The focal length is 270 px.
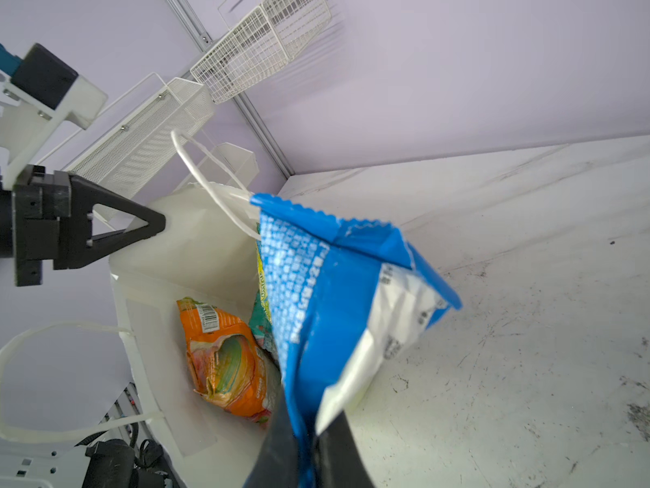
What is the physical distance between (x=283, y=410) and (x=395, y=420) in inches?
13.29

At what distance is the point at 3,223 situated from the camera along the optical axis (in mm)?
169

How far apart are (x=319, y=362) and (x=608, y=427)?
0.353 meters

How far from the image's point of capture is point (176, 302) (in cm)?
29.0

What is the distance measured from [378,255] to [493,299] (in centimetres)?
38.0

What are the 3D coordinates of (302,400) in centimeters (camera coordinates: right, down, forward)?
(-0.6, 3.9, 7.4)

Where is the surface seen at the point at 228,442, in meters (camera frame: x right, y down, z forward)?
(-0.079, 0.151, 0.222)

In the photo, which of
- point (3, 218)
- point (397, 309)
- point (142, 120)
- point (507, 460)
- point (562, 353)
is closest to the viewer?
point (397, 309)

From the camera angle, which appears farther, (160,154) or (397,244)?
(160,154)

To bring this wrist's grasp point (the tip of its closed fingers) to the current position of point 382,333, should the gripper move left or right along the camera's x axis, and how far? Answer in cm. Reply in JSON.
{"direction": "right", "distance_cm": 2.3}

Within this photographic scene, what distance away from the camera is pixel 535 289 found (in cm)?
37.2

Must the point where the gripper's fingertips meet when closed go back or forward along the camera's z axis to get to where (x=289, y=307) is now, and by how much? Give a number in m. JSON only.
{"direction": "back", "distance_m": 0.021}

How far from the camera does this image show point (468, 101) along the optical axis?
0.529 metres

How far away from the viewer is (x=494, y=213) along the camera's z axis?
0.467 meters

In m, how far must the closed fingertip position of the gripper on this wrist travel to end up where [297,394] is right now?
0.024

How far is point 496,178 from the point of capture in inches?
19.92

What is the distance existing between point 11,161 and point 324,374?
0.819 ft

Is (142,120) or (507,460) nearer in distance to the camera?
(507,460)

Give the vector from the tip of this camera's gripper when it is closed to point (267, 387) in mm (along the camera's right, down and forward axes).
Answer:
(-49, 84, 173)

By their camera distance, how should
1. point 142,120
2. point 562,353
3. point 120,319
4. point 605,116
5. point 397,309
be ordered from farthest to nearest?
point 142,120
point 605,116
point 562,353
point 120,319
point 397,309

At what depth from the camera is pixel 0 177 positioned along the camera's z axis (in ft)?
0.595

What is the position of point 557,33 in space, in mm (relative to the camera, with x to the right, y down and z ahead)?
(329, -281, 407)

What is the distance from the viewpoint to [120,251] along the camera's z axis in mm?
243

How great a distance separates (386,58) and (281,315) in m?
0.597

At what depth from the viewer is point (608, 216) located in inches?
15.15

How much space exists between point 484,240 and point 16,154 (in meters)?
0.538

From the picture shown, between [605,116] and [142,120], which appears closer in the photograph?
[605,116]
